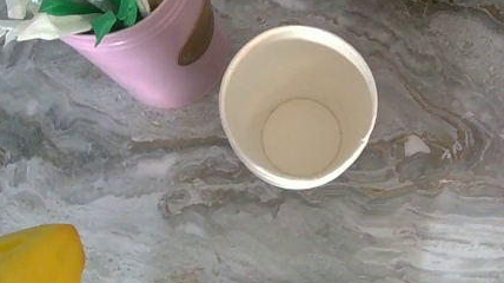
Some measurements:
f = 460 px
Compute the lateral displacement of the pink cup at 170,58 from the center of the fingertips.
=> Left: 9.9 centimetres.
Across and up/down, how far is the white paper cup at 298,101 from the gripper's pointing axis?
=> Left: 0.7 centimetres, then down: 10.4 centimetres.
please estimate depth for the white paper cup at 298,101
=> 36.1 centimetres.
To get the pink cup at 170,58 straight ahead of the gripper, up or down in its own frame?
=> Down.
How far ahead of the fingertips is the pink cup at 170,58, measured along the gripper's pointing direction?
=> 23.4 centimetres.
